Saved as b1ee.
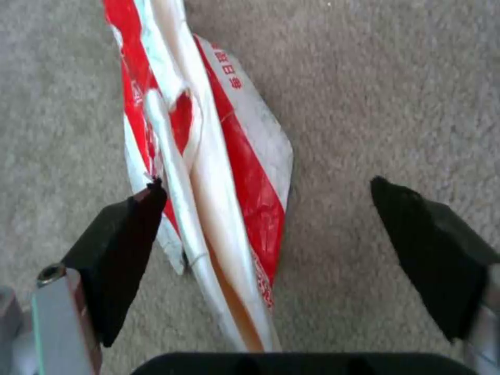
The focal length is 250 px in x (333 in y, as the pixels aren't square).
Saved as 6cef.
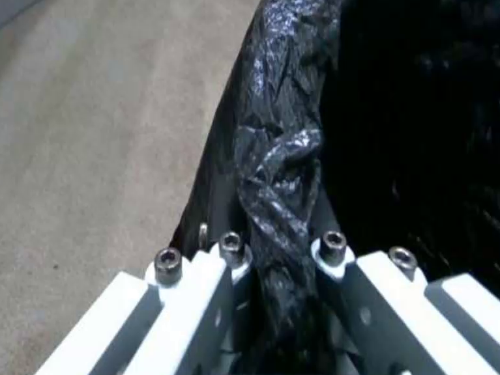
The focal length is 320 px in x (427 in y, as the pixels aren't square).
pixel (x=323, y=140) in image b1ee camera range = 5.1 inches
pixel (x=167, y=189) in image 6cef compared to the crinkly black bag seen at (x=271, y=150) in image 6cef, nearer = The crinkly black bag seen at (x=271, y=150) in image 6cef
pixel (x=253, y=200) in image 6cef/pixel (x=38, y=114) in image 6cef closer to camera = Pixel (x=253, y=200) in image 6cef
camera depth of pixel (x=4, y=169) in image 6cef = 21.1 inches
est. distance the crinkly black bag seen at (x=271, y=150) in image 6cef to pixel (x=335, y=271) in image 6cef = 1.3 inches
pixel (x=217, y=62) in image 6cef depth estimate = 33.4 inches
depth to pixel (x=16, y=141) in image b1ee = 6.5 inches
